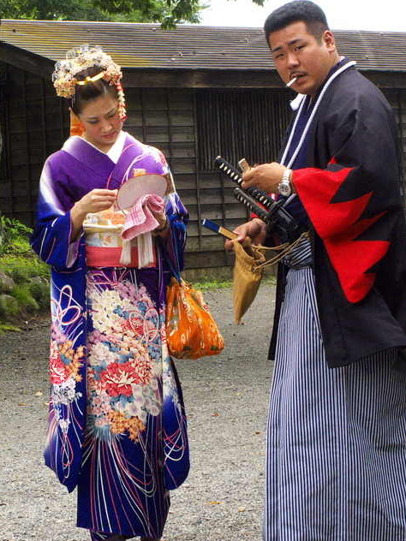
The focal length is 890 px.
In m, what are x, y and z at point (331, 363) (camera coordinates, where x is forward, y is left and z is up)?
(2.78, -0.40, -0.29)

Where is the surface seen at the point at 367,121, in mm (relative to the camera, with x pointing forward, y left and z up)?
(2777, -515, 467)

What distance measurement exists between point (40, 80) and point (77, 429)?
11951 mm

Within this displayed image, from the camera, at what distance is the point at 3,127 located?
15.0 metres

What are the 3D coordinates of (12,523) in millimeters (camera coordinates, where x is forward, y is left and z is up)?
(3813, 812, -1077)

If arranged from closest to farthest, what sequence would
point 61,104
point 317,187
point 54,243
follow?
point 317,187 → point 54,243 → point 61,104

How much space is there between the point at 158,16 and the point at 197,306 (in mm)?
8991

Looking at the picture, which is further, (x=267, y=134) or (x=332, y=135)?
(x=267, y=134)

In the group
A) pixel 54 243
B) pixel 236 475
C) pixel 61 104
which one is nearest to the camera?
pixel 54 243

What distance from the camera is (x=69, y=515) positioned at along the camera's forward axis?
392 centimetres

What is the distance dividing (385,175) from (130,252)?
1.06m

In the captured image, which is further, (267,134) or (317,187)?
(267,134)

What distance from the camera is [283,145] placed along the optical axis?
3198 mm

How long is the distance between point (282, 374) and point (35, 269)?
28.8 feet

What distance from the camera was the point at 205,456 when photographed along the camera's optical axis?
485 cm

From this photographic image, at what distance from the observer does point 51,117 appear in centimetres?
1421

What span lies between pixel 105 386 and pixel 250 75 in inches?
423

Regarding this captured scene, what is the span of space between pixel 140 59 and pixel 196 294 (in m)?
10.5

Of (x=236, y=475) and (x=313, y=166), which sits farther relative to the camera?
(x=236, y=475)

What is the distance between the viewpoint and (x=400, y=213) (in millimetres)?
2837

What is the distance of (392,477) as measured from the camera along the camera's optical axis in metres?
2.86

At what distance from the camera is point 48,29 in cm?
1497

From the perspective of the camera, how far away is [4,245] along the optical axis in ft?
40.6
